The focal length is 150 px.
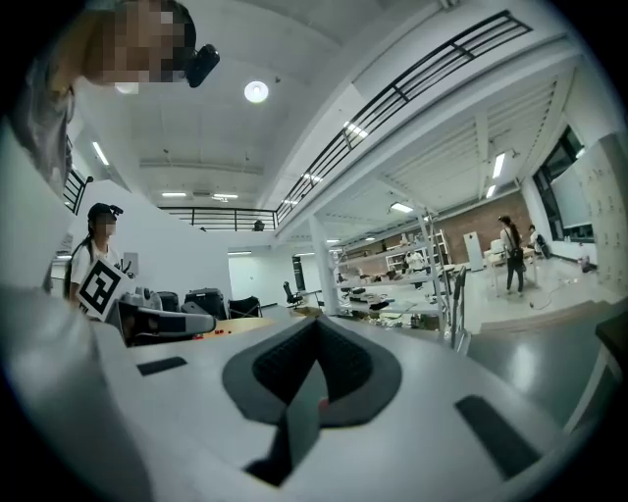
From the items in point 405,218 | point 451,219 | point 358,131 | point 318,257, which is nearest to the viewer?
point 405,218

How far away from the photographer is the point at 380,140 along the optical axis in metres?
1.694

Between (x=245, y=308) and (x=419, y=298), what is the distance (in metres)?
2.782

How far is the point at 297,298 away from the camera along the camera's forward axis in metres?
5.404

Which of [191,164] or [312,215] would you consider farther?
[191,164]

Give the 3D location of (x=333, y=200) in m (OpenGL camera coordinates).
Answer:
(0.339, 0.852, -2.750)

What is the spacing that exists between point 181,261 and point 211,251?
654mm

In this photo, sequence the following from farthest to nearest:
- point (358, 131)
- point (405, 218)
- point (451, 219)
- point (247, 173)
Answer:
point (247, 173) > point (451, 219) > point (358, 131) > point (405, 218)

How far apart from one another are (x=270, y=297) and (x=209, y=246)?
3.825 metres

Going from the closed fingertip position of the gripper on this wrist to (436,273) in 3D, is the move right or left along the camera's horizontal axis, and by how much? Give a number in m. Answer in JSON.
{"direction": "right", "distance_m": 1.409}

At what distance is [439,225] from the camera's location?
4949mm

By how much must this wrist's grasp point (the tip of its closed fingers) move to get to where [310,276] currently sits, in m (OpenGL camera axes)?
(-0.296, -1.886, -8.963)

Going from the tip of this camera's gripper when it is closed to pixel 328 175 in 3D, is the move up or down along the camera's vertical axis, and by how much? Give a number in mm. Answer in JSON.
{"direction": "up", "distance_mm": 1330}

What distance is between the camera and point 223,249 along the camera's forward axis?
2.979m

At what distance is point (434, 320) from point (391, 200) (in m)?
3.051

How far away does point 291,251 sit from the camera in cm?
696.6

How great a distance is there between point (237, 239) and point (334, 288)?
3616 millimetres

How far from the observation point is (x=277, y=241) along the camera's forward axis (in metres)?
5.281

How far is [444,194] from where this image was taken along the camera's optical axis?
3.432m

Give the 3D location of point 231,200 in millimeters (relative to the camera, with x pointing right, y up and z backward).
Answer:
(-4808, 2538, -7585)

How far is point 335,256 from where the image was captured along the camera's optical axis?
10.258 ft

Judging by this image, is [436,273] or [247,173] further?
[247,173]

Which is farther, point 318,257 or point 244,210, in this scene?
point 244,210

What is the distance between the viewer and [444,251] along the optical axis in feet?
15.816

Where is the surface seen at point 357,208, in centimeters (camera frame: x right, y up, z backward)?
(117.2, 101.8, -395.3)

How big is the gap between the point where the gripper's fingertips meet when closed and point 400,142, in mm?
2230

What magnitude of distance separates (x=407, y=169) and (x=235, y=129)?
546.5cm
